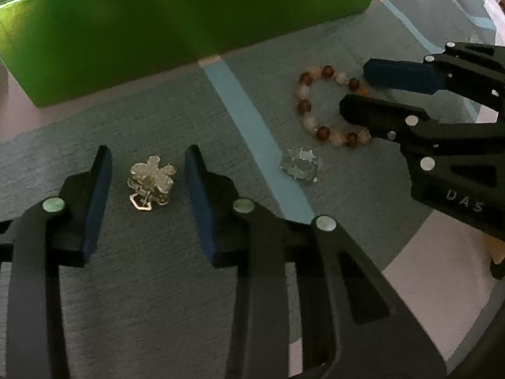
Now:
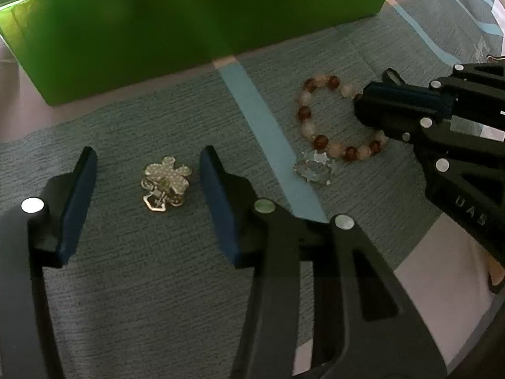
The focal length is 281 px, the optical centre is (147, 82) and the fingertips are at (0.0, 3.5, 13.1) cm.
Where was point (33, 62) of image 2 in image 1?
[20, 64]
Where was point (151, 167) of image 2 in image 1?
[136, 166]
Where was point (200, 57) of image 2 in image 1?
[186, 56]
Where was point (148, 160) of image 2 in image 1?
[134, 159]
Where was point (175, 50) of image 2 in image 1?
[158, 49]
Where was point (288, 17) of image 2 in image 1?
[272, 14]
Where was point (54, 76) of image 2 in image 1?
[41, 78]
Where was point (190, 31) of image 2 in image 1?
[173, 30]
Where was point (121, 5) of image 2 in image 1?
[107, 6]
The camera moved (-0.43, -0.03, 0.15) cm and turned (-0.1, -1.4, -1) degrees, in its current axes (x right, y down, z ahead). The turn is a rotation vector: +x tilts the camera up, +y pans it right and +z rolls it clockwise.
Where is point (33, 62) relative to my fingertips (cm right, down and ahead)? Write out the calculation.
Same point in image 1: (20, 64)
Lens distortion: small
Corrected for the turn = (20, 64) rotated by (0.1, 1.4, 1) degrees = (28, 62)
Shift in x = 28 − 33 = -5 px, too small to triangulate
Estimated depth ≈ 12.5 cm
Right of the camera ≈ -5.4 cm
Down from the camera ≈ -1.0 cm
Offset = (right, down, depth) − fingertips = (-5.4, -1.0, 12.5) − (0.0, 3.5, 13.1) = (-5.4, -4.5, -0.6) cm
Between the fingers? no
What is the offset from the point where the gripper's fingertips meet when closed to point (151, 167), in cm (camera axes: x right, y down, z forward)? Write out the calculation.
Same point in image 1: (136, 166)
Lens distortion: small
Corrected for the turn = (136, 166) rotated by (0.1, 1.4, 1) degrees = (141, 165)
Shift in x = 141 − 151 = -10 px
Pixels from centre = 141 − 147 = -6 px
Depth = (focal length × move right − pixels from centre × move ahead) / shift = (281 × (-0.43) − (-6) × 0.15) / (-10) = (-120.83 − (-0.9)) / (-10) = -119.93 / (-10) = 12.0 cm
Right of the camera ≈ 0.2 cm
Down from the camera ≈ 3.8 cm
Offset = (right, down, depth) − fingertips = (0.2, 3.8, 12.0) − (0.0, 3.5, 13.1) = (0.2, 0.3, -1.1) cm
Between the fingers? yes
